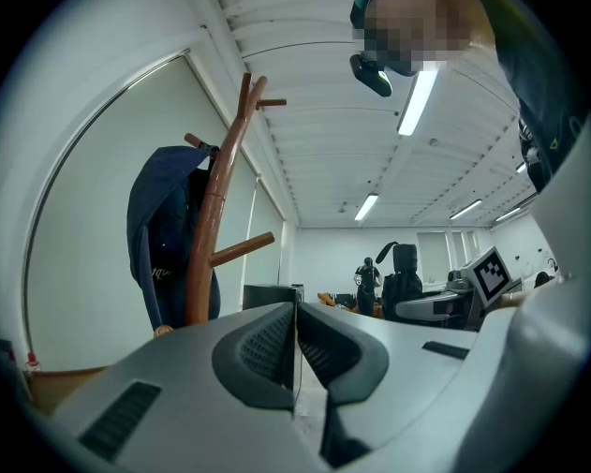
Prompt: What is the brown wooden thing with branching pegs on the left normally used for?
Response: Hanging coats and bags

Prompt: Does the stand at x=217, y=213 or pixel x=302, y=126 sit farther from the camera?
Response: I think pixel x=302, y=126.

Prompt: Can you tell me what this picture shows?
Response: A wide-angle view past a dark gripper shows a wooden rack with dark items hanging on it, a black chair, a black-and-white square marker and part of a person at the top right.

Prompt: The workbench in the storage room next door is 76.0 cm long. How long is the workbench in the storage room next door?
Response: 76.0 cm

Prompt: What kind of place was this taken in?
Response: A white-walled indoor workspace

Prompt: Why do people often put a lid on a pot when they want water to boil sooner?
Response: The lid traps heat and steam, so the water warms up faster.

